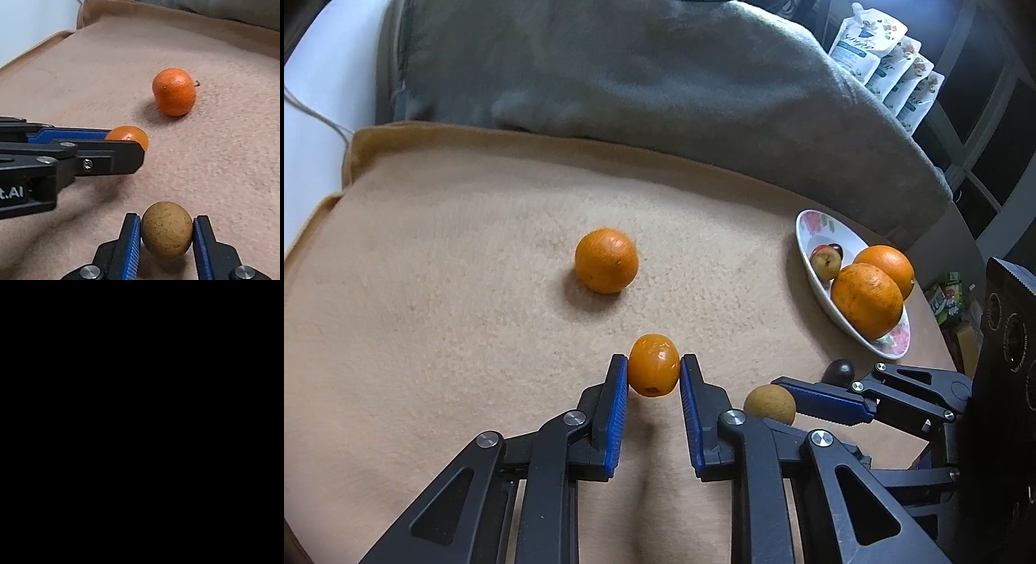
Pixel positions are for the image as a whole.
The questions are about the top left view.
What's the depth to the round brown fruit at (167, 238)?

4.2 in

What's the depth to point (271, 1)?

8.0 in

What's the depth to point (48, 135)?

5.8 in

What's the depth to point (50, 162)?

3.4 in

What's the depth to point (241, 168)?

6.2 in

